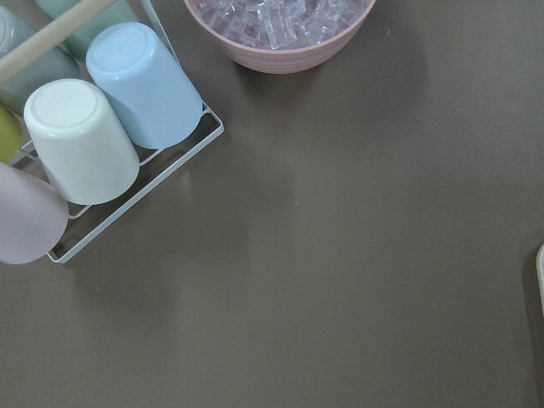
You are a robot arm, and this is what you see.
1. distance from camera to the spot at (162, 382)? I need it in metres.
0.384 m
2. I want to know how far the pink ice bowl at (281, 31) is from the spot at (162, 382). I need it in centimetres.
36.5 cm
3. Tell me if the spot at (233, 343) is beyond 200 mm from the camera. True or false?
true
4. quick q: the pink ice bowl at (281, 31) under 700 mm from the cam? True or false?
true
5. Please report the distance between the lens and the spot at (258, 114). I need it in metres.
0.448 m
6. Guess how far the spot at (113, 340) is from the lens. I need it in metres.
0.394 m
